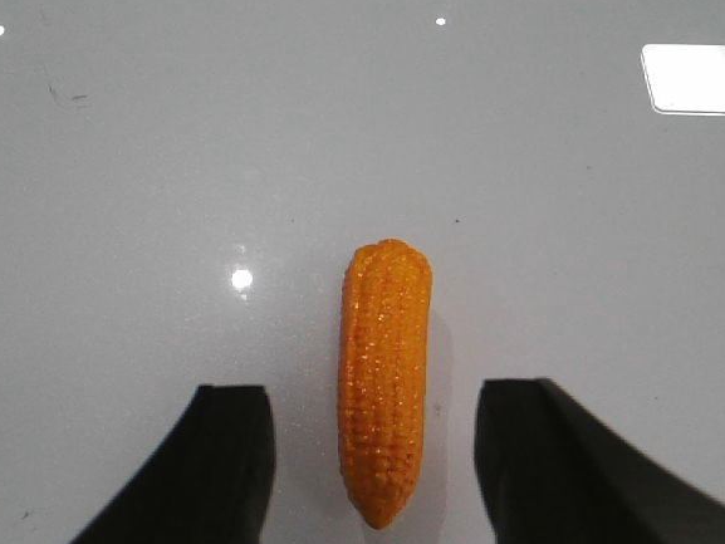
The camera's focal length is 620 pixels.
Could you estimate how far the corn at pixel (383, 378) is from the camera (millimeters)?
It's roughly 274 mm from the lens.
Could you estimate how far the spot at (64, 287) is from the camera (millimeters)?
It's roughly 350 mm from the lens.
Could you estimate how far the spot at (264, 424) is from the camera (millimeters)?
It's roughly 105 mm from the lens.
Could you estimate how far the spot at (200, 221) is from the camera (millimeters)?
It's roughly 373 mm from the lens.
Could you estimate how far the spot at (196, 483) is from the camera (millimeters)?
It's roughly 86 mm from the lens.
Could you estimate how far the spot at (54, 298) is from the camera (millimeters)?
It's roughly 346 mm from the lens.
